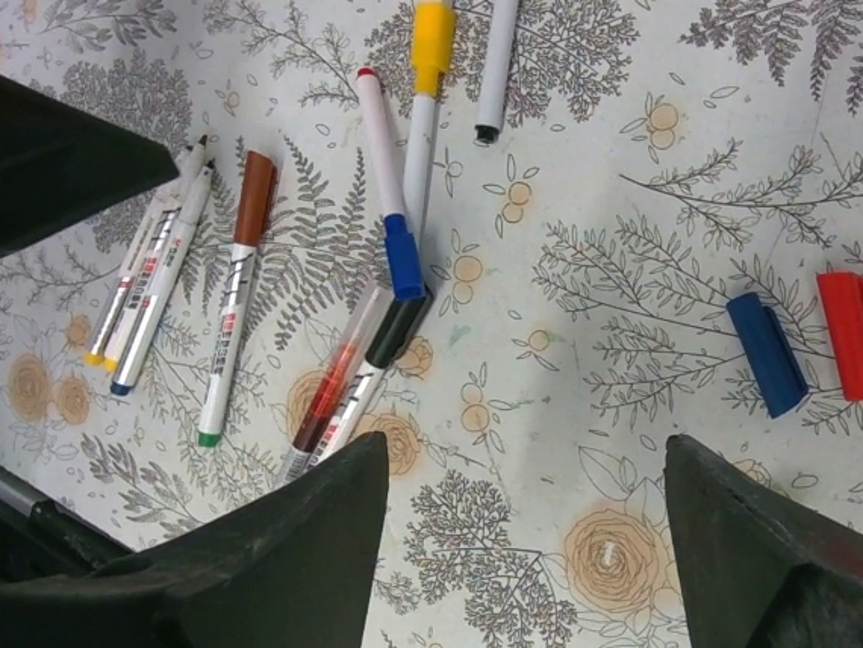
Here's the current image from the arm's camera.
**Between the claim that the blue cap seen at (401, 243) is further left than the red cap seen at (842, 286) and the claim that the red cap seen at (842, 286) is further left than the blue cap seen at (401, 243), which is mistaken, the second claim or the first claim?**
the second claim

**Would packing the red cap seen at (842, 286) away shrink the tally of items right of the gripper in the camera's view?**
yes

